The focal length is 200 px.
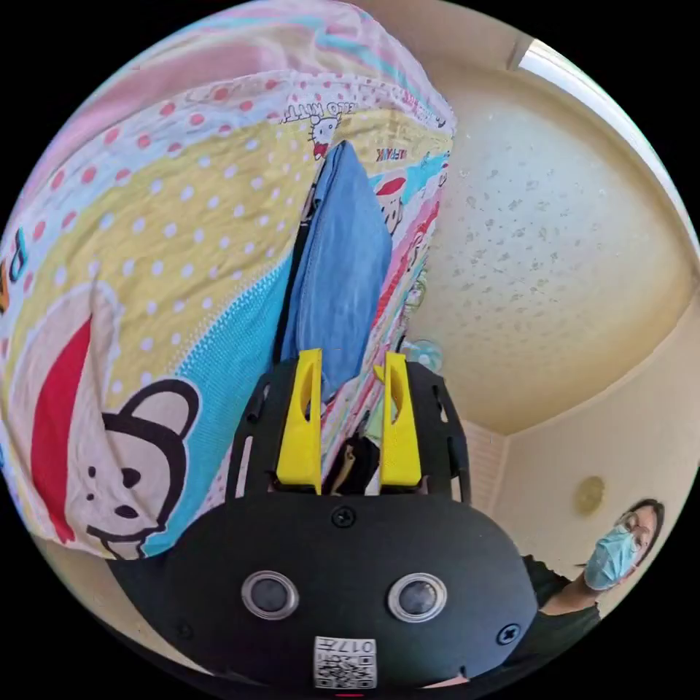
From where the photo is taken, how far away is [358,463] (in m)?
1.29
